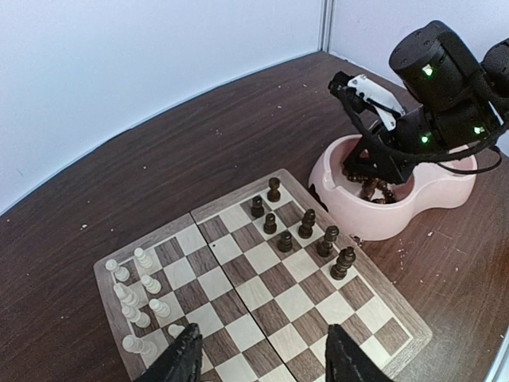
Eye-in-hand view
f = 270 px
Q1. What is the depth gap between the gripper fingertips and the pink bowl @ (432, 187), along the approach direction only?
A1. Looks like 23.7 centimetres.

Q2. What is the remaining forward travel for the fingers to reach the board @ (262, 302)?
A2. 12.7 centimetres from the fingertips.

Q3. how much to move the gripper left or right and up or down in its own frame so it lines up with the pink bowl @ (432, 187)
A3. Go 23.3 centimetres right and 3.1 centimetres down.

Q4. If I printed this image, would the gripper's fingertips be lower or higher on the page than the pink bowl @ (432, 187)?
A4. The gripper's fingertips are lower in the image.

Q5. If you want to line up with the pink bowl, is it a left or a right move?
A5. Right!

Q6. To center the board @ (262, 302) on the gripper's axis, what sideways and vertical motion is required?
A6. You'd move 0.1 centimetres left and 11.4 centimetres down.

